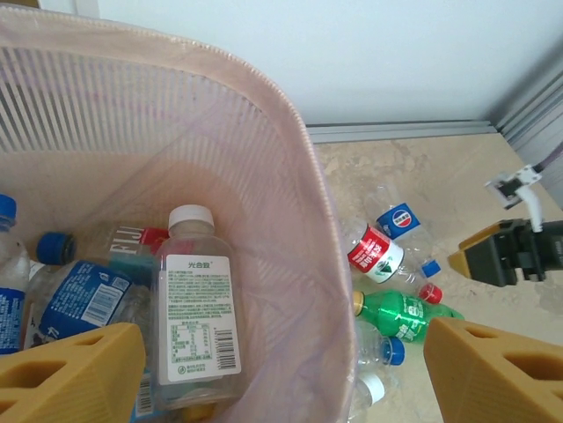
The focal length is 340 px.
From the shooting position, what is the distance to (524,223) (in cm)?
40.8

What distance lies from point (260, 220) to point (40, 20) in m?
0.172

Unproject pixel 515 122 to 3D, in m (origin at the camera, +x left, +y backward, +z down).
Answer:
(-0.598, -0.856, -0.217)

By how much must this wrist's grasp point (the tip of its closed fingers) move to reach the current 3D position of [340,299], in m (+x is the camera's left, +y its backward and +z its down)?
(-0.026, -0.052, 0.004)

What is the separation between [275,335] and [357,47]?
1.806 ft

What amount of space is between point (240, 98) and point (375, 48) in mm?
489

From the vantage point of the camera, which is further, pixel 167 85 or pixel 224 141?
pixel 224 141

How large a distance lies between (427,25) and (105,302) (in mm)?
660

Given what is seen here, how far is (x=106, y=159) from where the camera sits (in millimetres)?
269

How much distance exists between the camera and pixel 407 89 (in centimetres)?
73.6

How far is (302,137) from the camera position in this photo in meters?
0.191

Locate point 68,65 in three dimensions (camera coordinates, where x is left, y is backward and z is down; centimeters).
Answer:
(12.6, -20.4, -8.6)

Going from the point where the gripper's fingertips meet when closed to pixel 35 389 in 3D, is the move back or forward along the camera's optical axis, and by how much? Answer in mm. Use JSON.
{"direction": "back", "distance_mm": 33}

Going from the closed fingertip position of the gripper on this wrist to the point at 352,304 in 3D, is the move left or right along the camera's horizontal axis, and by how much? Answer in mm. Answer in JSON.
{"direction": "right", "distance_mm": 30}

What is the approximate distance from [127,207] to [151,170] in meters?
0.059

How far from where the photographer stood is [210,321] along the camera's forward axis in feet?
0.846

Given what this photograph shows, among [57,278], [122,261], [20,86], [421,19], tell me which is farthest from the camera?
[421,19]

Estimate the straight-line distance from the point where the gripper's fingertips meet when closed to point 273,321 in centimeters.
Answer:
12.5

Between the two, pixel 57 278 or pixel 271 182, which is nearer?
pixel 271 182

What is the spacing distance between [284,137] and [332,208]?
0.061m

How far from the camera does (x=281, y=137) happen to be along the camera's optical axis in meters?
0.209

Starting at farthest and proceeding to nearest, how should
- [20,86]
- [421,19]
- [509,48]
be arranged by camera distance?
1. [509,48]
2. [421,19]
3. [20,86]

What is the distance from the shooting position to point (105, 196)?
0.997ft

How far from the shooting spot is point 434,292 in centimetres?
48.5

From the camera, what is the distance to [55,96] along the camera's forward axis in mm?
219

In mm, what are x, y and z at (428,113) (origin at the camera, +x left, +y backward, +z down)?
(-369, -833, -234)

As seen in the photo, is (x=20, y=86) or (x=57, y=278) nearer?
(x=20, y=86)
